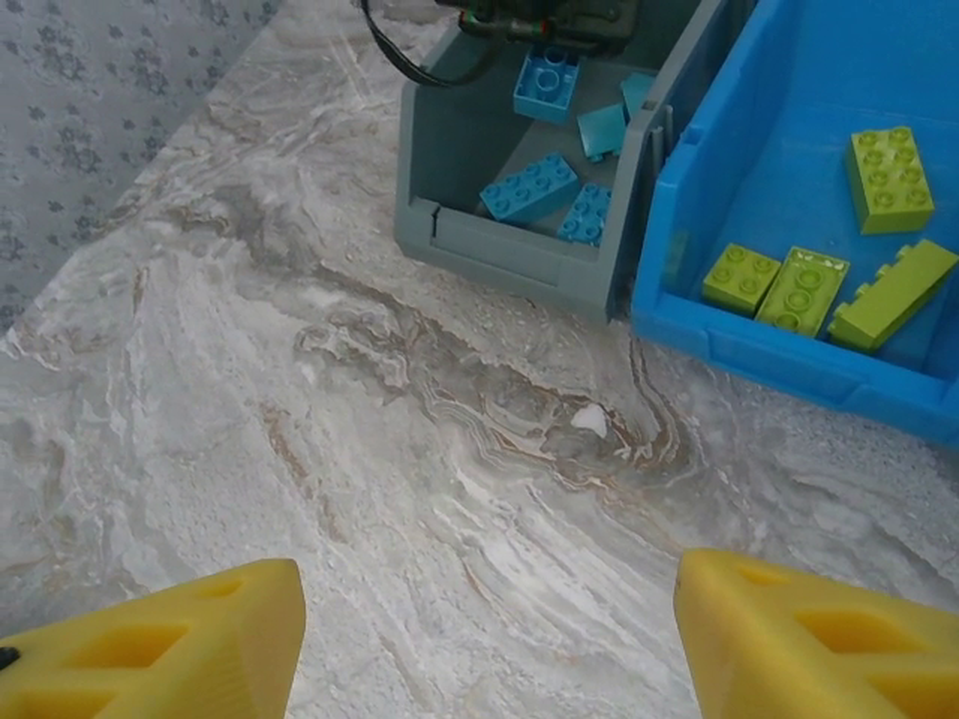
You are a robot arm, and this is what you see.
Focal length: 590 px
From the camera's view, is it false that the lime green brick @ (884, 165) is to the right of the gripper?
no
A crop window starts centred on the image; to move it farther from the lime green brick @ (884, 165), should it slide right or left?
left
